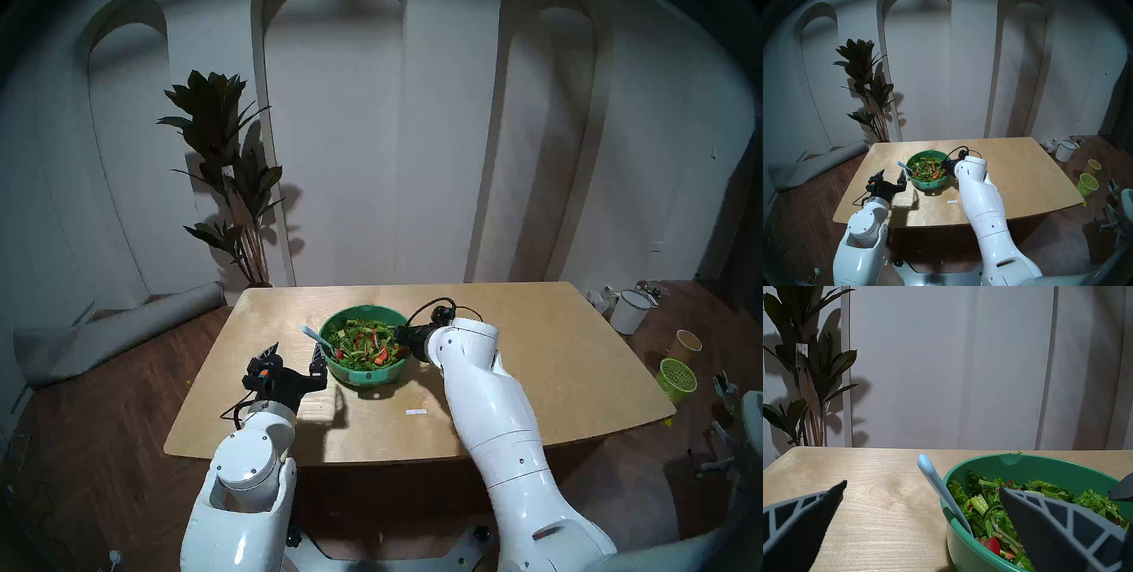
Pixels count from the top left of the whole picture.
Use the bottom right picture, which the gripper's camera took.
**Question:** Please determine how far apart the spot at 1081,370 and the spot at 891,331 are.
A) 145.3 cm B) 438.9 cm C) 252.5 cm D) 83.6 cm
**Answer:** A) 145.3 cm

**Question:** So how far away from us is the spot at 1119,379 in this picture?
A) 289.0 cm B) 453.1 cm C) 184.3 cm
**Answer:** C) 184.3 cm

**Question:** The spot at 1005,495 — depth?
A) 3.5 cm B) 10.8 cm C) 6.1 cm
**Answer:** B) 10.8 cm

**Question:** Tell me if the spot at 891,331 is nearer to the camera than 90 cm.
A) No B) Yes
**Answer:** A) No

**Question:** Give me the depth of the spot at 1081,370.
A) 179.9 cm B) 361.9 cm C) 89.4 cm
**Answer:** A) 179.9 cm

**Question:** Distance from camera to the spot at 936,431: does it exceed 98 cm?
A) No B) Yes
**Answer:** B) Yes

